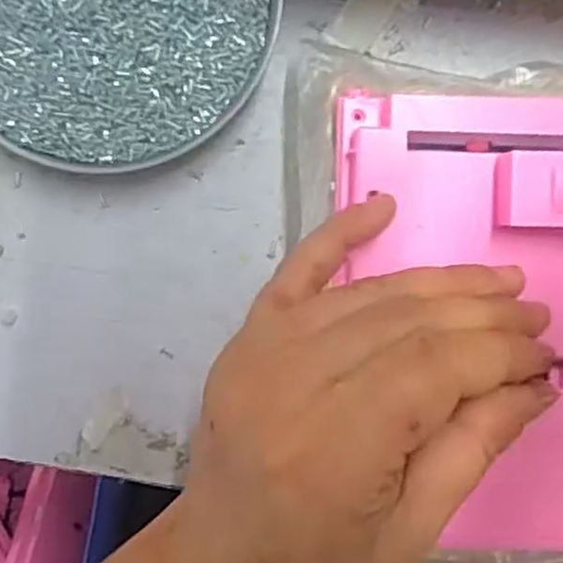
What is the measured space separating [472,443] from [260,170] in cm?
14.7

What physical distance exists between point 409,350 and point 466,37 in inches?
6.44

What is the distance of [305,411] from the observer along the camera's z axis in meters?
0.172

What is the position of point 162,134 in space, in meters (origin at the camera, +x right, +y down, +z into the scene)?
(-0.046, -0.058, 0.276)

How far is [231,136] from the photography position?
29.3cm

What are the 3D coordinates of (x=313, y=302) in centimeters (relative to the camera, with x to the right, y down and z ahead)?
(0.9, 0.6, 20.9)

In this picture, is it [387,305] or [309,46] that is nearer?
[387,305]

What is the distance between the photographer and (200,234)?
0.970 feet

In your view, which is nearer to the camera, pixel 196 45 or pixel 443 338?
pixel 443 338

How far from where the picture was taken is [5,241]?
0.297 metres

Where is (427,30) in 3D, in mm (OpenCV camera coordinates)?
(60, -103, 287)

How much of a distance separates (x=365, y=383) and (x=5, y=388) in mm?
187

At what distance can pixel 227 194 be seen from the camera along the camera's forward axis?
0.966ft

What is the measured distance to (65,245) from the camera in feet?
0.973

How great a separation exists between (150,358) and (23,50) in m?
0.132

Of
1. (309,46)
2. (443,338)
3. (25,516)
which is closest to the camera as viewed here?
(443,338)

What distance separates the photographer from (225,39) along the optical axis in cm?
27.3

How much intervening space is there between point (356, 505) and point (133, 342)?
154 mm

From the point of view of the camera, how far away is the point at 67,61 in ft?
0.891

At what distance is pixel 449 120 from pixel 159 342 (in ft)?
0.486

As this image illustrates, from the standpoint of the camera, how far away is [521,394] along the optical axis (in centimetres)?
19.5

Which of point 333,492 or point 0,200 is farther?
point 0,200

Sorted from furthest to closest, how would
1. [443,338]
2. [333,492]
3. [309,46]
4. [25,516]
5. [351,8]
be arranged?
[25,516] > [351,8] > [309,46] > [443,338] > [333,492]
